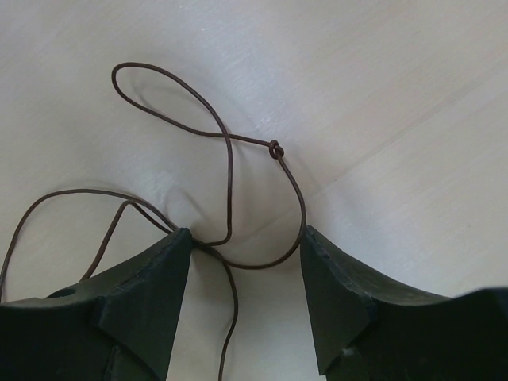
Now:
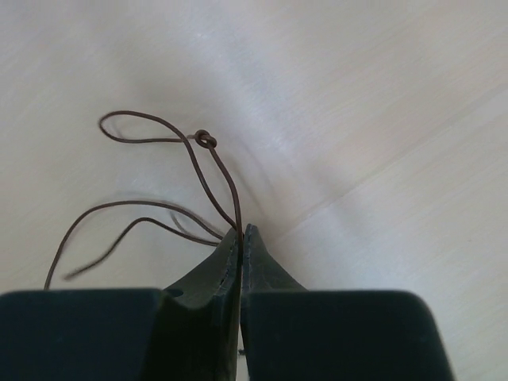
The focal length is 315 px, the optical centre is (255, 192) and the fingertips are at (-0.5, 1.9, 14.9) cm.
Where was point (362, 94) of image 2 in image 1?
[357, 70]
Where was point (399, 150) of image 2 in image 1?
[395, 131]
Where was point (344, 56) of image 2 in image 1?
[339, 29]
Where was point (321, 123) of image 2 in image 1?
[312, 102]
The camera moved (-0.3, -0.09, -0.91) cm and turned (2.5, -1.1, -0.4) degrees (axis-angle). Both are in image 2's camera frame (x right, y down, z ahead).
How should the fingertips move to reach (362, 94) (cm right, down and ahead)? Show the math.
Match in image 1: (357, 70)
Lens distortion: small
Without the rotation = (357, 70) rotated by (-2.5, 1.1, 0.4) degrees = (363, 86)
Disparity in y = 86 - 94 = -8 px, too small to triangulate
Depth by eye ≈ 15.4 cm
Right of the camera = (x - centre x) * depth / focal length = (362 - 255) * 15.4 / 315 = 5.2 cm
Down from the camera = (y - centre y) * depth / focal length = (94 - 192) * 15.4 / 315 = -4.8 cm
From the fingertips = (right, down, depth) - fingertips = (5.2, -4.8, 15.4) - (-0.5, 1.9, 14.9) = (5.7, -6.7, 0.5) cm
Between the fingers? no
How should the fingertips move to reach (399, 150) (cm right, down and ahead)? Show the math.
Match in image 1: (395, 131)
Lens distortion: small
Without the rotation = (395, 131) rotated by (-2.5, 1.1, 0.4) degrees = (402, 146)
Disparity in y = 146 - 150 = -4 px, too small to triangulate
Depth by eye ≈ 15.4 cm
Right of the camera = (x - centre x) * depth / focal length = (399 - 255) * 15.4 / 315 = 7.0 cm
Down from the camera = (y - centre y) * depth / focal length = (150 - 192) * 15.4 / 315 = -2.1 cm
From the fingertips = (right, down, depth) - fingertips = (7.0, -2.1, 15.4) - (-0.5, 1.9, 14.9) = (7.5, -4.0, 0.5) cm
Between the fingers? no
